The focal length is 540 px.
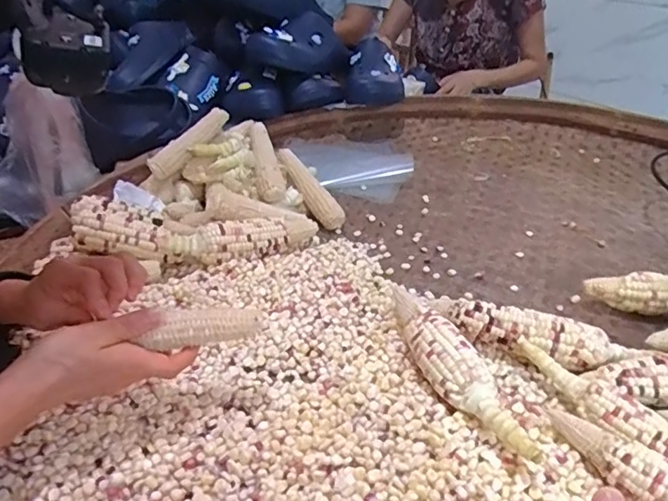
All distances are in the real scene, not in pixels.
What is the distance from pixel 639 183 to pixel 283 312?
27.90 inches

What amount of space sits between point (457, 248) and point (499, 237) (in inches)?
2.81

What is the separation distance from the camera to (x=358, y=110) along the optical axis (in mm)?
1065

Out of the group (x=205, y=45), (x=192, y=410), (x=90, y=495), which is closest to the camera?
(x=90, y=495)

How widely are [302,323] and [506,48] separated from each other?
3.973ft

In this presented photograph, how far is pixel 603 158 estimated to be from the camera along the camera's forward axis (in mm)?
1018

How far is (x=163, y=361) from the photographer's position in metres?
0.42

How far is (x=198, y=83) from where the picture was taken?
3.276 feet

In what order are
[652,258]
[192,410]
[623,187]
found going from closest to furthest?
[192,410] → [652,258] → [623,187]

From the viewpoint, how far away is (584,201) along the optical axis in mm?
873

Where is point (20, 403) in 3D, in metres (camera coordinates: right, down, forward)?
(-0.221, 0.107, 0.378)

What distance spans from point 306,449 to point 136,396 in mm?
171

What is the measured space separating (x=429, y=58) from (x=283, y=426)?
1.35m

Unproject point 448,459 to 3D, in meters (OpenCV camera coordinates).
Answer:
(0.092, 0.168, 0.432)

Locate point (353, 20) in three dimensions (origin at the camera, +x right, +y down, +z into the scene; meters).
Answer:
(0.071, -0.818, 1.911)

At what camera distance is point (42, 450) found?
445 mm

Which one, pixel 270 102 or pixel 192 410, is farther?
pixel 270 102

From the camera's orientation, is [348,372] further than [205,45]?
No

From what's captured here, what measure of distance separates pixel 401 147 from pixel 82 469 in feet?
2.63

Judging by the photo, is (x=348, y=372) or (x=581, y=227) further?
(x=581, y=227)

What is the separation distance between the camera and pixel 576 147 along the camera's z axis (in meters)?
1.05

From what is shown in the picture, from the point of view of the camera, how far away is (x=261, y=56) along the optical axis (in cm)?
100.5

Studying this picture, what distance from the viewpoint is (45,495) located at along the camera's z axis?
0.41 m
